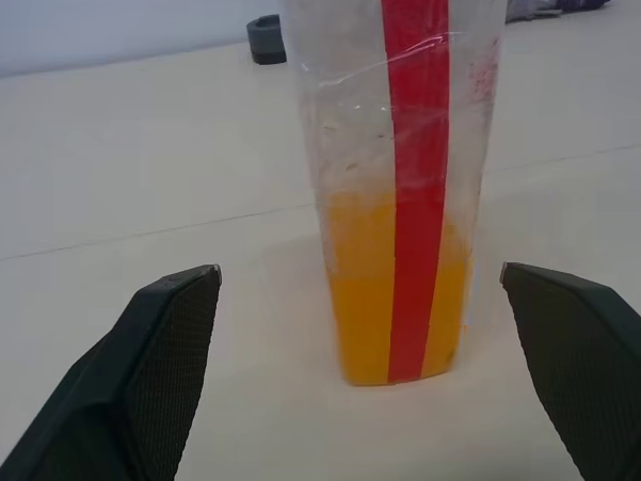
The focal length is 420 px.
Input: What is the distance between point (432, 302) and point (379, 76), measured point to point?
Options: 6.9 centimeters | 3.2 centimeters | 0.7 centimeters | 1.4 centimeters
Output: 6.9 centimeters
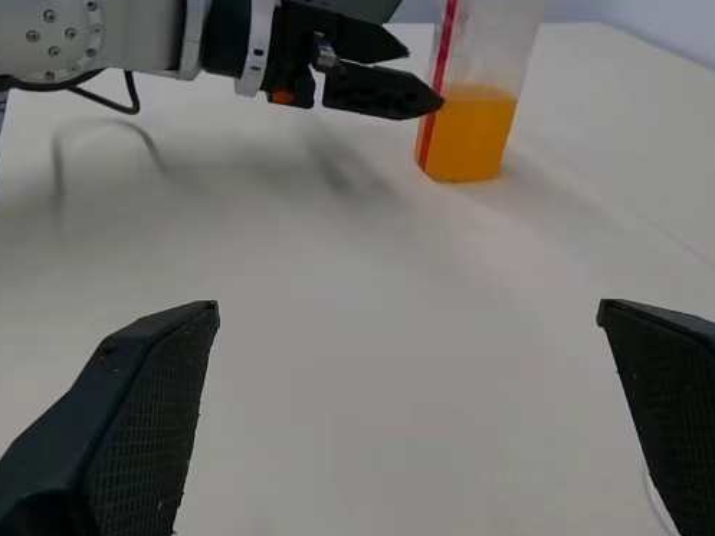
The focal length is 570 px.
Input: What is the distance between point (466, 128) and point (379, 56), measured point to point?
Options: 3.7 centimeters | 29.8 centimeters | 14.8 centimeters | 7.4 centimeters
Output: 7.4 centimeters
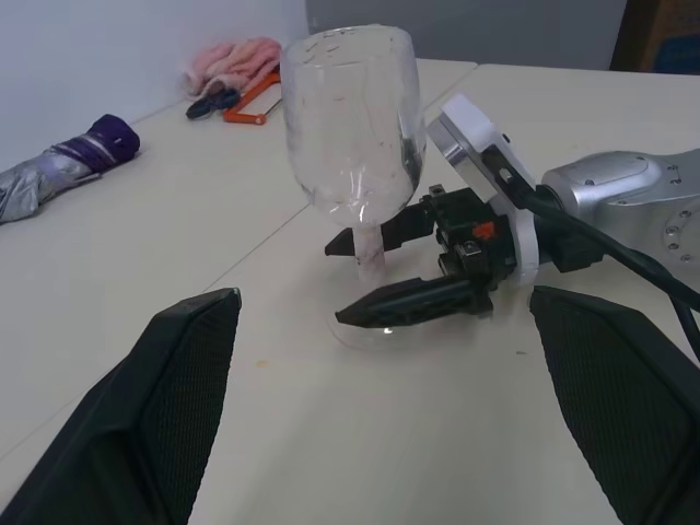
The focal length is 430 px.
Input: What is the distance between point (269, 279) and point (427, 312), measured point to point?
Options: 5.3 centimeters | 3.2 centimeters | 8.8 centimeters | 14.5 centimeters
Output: 14.5 centimeters
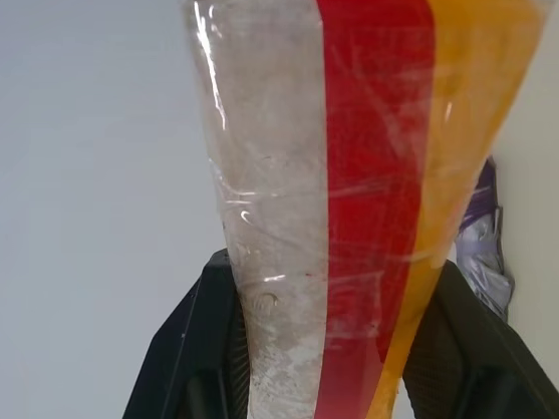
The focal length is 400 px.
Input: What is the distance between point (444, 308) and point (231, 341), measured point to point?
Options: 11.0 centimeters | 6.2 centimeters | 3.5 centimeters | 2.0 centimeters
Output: 3.5 centimeters
